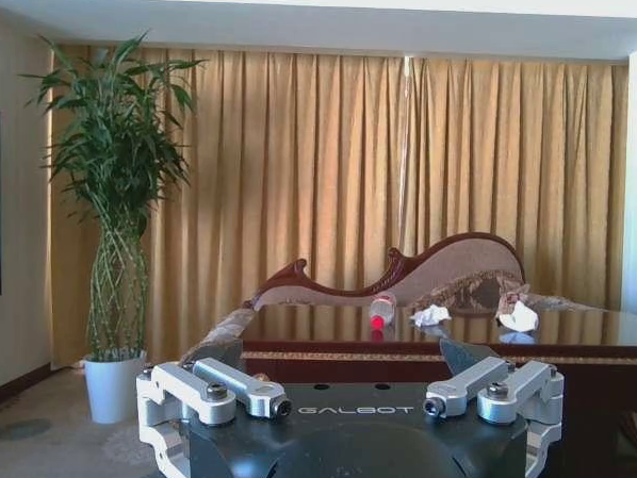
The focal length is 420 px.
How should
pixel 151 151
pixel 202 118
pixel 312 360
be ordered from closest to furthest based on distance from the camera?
pixel 312 360
pixel 151 151
pixel 202 118

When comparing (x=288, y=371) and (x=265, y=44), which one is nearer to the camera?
(x=288, y=371)

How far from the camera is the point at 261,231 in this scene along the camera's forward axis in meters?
3.052

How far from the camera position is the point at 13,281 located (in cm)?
261.3

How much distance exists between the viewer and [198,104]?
118.80 inches

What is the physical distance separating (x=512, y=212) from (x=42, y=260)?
11.077 feet

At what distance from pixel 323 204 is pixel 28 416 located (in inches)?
86.10

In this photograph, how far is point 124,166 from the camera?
2.250 meters

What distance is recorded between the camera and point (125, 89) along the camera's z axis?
7.898 ft

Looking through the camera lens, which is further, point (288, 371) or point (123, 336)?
point (123, 336)

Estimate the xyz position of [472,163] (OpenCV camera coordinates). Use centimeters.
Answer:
(114.5, -56.3, 313.3)

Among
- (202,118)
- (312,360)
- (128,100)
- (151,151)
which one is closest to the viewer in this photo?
(312,360)

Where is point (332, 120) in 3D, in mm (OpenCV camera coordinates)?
(103, -849, 3044)

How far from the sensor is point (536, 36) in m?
2.527

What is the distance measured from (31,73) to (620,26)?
3.598 metres

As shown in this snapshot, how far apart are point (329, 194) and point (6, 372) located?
7.695 ft

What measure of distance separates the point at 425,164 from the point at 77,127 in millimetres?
2246

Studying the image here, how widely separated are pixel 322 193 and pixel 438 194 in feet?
2.805

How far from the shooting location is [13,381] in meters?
2.573

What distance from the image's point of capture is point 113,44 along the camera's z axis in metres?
2.847

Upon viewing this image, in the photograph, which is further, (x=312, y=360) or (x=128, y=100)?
(x=128, y=100)

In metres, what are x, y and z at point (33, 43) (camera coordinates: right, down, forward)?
(-1.889, -1.299, 2.814)

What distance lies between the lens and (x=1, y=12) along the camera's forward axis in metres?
2.448
